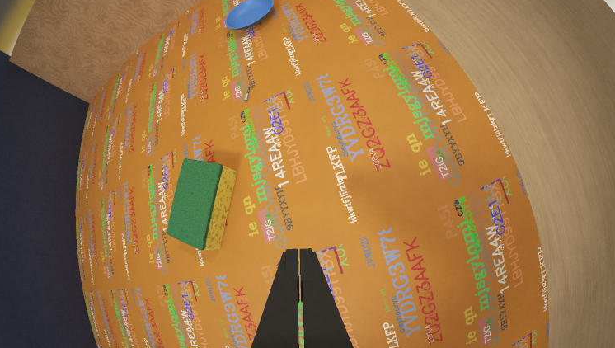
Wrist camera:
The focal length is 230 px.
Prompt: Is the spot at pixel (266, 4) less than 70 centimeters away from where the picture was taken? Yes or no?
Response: Yes

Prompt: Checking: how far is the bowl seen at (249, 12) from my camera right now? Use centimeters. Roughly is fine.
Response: Approx. 33 centimeters

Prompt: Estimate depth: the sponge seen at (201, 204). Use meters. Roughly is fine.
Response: Approx. 0.22 meters

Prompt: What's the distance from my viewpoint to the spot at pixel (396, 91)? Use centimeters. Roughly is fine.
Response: Approx. 23 centimeters

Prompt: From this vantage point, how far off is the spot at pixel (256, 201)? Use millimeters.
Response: Approx. 244 millimeters

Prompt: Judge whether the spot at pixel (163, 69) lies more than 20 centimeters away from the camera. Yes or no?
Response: Yes

